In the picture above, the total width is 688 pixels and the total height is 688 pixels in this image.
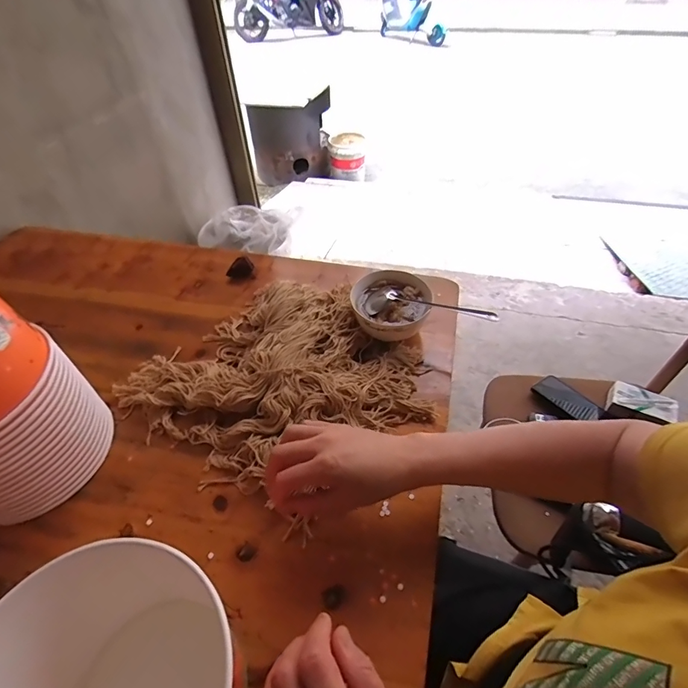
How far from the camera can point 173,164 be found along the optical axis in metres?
1.182

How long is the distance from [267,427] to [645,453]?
349 mm

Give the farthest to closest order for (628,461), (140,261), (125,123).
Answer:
(125,123) > (140,261) > (628,461)

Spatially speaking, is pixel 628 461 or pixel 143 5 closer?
pixel 628 461

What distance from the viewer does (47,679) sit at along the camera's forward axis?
27.0 centimetres

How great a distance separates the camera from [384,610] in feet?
1.152

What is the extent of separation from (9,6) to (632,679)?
1.225 m

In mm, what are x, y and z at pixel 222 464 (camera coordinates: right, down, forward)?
(-135, 133, 440)

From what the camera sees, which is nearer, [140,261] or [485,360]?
[140,261]

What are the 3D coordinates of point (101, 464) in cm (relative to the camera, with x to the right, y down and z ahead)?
(-27.2, 13.6, 44.8)

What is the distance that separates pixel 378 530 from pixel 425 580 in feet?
0.195

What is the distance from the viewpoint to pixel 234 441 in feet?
1.477

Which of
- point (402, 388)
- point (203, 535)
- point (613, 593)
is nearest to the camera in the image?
point (613, 593)

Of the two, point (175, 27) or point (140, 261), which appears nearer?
point (140, 261)

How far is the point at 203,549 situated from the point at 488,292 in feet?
4.881

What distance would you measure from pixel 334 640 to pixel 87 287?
64.0cm

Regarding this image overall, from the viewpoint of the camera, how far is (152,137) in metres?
1.089

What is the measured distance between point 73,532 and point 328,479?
27.7 centimetres

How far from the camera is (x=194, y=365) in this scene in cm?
50.5

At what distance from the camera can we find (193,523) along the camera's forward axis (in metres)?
0.409

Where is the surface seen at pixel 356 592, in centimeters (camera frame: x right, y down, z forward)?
(1.1, 22.7, 36.3)

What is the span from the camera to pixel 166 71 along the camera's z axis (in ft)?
3.692

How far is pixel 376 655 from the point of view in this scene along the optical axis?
13.10 inches
